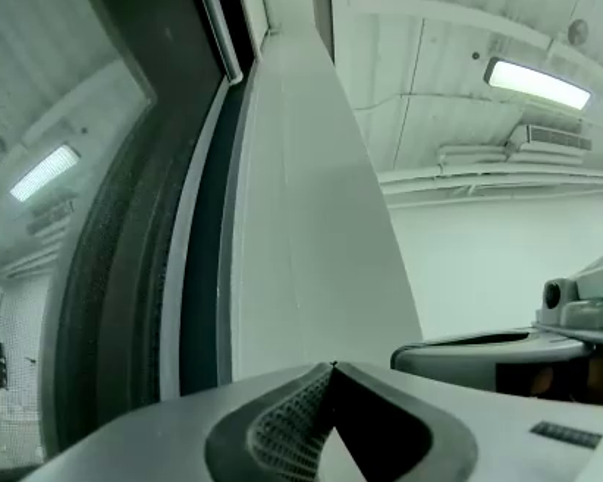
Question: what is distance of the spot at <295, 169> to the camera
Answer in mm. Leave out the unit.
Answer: 382

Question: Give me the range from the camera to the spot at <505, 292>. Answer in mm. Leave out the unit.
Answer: 1461

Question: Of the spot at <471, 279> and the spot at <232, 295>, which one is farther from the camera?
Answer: spot at <471, 279>

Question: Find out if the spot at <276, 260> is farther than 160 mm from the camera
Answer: Yes

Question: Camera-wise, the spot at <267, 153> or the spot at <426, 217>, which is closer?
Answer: spot at <267, 153>

